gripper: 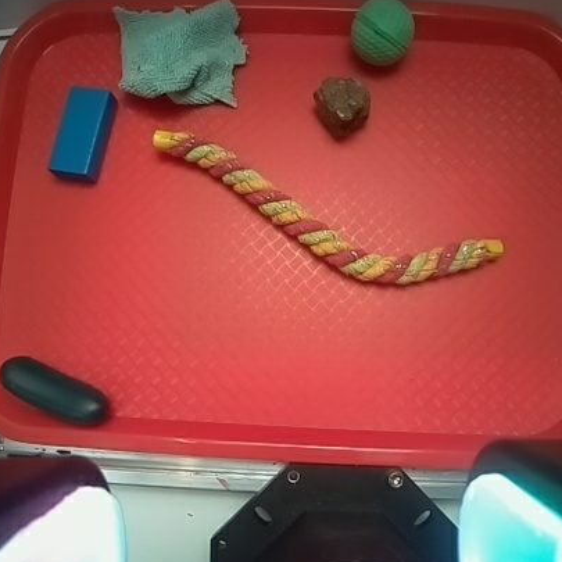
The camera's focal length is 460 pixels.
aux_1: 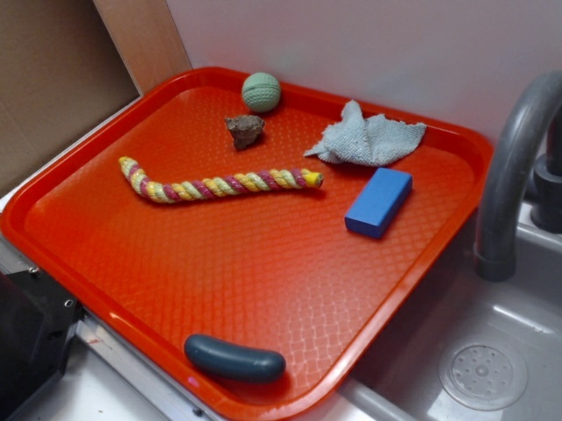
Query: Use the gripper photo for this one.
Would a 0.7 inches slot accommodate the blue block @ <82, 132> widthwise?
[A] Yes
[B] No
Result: B
